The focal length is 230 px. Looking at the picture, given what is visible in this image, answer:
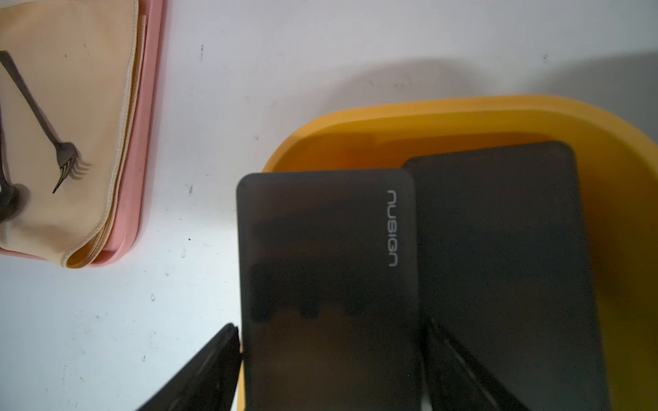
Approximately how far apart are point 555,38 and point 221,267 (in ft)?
0.890

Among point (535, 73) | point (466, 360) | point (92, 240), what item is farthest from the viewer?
point (92, 240)

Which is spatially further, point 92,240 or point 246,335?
point 92,240

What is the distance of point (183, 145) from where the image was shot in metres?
0.199

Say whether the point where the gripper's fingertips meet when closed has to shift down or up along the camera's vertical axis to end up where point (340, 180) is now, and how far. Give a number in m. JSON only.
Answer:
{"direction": "up", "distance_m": 0.058}

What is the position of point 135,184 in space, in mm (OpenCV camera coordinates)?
(-168, -16, 199)

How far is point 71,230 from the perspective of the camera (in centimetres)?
19.7

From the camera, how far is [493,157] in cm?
9.3

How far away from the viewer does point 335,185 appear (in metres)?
0.084

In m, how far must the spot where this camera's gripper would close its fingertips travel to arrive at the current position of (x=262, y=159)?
0.132

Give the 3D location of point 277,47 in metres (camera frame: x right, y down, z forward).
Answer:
(-0.042, -0.118, 0.186)

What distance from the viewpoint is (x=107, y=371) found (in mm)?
199

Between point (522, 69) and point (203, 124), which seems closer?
point (522, 69)

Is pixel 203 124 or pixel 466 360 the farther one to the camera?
pixel 203 124

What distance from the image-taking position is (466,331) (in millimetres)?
90

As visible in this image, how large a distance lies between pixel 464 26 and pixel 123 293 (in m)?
0.332

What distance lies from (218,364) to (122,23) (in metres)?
0.295

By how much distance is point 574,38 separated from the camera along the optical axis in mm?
142

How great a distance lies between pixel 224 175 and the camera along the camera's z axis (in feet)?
0.617

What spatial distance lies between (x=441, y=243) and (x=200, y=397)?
0.097 m

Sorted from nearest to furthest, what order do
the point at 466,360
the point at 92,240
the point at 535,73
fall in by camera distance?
1. the point at 466,360
2. the point at 535,73
3. the point at 92,240

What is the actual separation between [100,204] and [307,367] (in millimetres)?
234

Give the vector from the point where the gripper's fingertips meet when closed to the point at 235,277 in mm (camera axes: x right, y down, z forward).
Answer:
(-73, 3, 84)

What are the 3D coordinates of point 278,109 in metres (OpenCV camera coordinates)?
(-0.040, -0.069, 0.182)

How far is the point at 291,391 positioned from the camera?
0.271 ft

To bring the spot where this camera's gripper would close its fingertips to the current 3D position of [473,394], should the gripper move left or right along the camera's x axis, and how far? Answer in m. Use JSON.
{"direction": "right", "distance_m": 0.040}

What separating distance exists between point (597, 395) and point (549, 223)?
0.057 m
